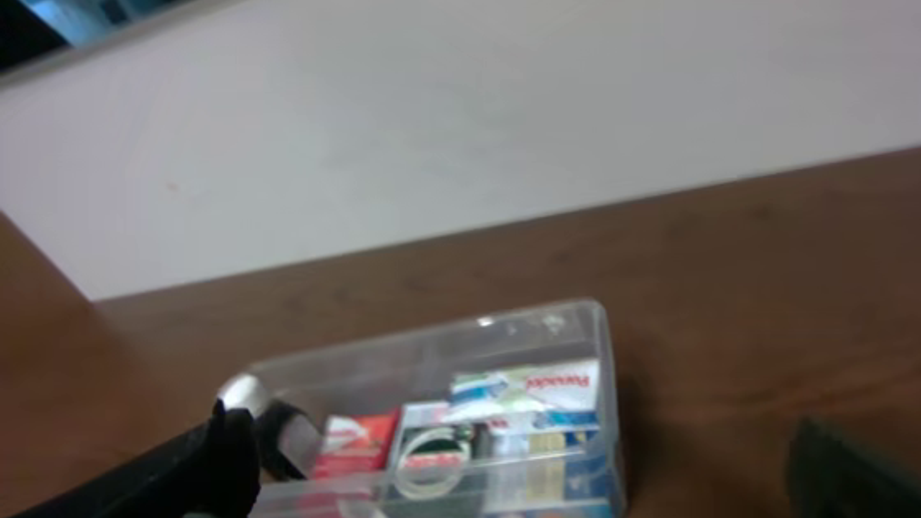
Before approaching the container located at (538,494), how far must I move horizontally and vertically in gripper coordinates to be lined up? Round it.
0.01 meters to the right / 0.21 meters down
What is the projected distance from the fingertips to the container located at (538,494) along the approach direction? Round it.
Roughly 0.18 meters
